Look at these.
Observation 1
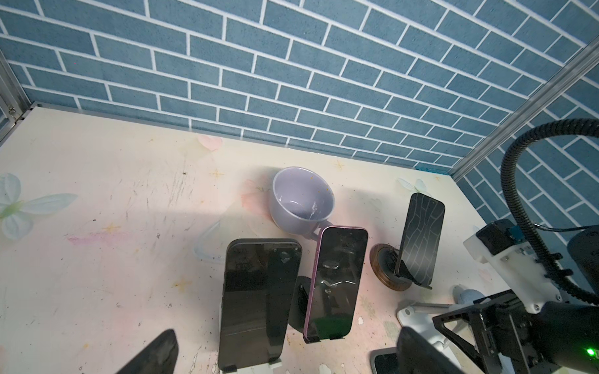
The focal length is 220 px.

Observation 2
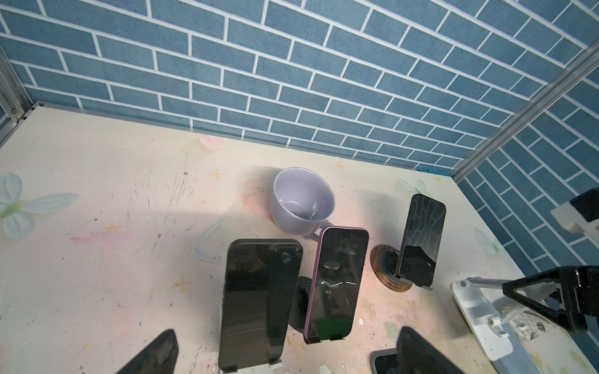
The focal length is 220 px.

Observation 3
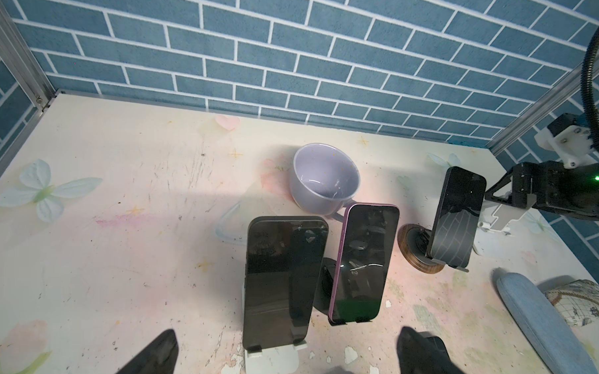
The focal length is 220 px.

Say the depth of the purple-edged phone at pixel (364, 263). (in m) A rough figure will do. 0.27 m.
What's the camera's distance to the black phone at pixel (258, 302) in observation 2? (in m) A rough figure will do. 0.21 m.
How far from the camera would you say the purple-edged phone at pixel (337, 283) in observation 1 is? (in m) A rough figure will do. 0.28 m.
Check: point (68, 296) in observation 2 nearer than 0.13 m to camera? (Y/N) N.
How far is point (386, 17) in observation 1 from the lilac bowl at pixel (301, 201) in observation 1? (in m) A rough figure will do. 0.37 m.
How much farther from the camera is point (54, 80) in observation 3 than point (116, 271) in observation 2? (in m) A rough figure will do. 0.15 m.
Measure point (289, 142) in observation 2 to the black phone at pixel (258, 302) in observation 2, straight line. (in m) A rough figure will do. 0.47 m.
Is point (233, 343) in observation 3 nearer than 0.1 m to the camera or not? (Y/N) N.
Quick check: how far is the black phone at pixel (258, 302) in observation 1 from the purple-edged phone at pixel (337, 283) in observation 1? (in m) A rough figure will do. 0.12 m.
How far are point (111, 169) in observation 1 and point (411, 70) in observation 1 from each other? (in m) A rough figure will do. 0.65 m.
